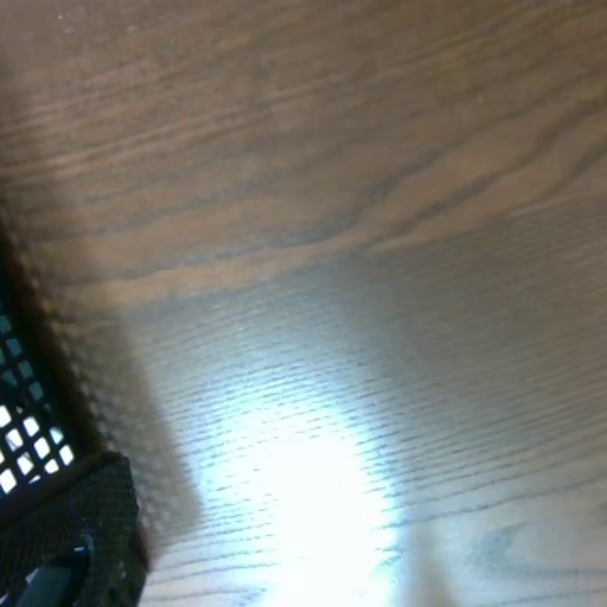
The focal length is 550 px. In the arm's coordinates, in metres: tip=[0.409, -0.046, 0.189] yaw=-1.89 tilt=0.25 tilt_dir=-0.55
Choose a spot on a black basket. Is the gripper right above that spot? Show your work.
Black basket: pixel (5, 432)
Spot straight below the gripper: (364, 296)
Error right in the picture ≈ -0.163 m
Error up in the picture ≈ -0.054 m
Picture right, in the arm's axes = (cos(yaw), sin(yaw)) = (cos(-1.89), sin(-1.89)) = (-0.314, -0.949)
Picture up, in the arm's axes = (-sin(yaw), cos(yaw)) = (0.949, -0.314)
Move = error right × picture right + error up × picture up = -0.163 × (-0.314, -0.949) + (-0.054) × (0.949, -0.314) = (0.000, 0.172) m
Target = tip + move = (0.409, -0.046) + (0.000, 0.172) = (0.409, 0.126) m
Distance to move = √(0.000² + 0.172²) = 0.172 m
Lined up (within 0.02 m)? 0.172 ≥ 0.02, so no
